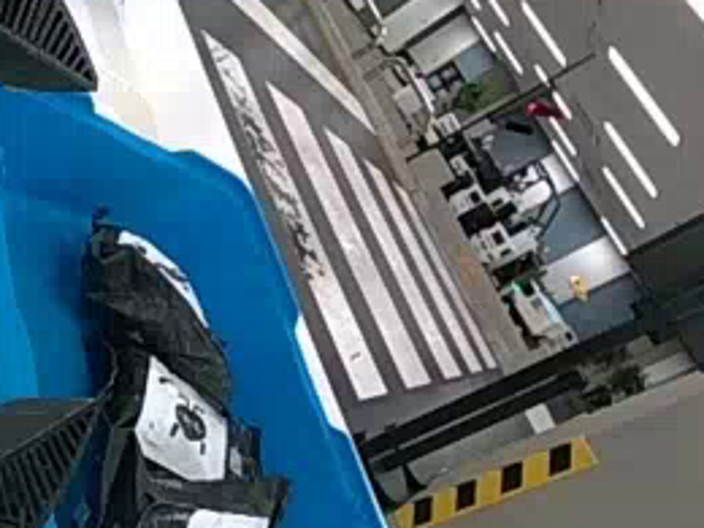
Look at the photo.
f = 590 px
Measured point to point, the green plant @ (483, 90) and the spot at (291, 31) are 428 centimetres apart.
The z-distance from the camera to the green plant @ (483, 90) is 917 centimetres.
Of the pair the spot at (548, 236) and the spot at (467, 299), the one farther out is the spot at (548, 236).
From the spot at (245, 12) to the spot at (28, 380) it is 482 centimetres.
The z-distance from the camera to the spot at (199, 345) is 33 centimetres.
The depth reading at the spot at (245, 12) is 452 centimetres.
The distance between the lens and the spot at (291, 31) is 581 centimetres.
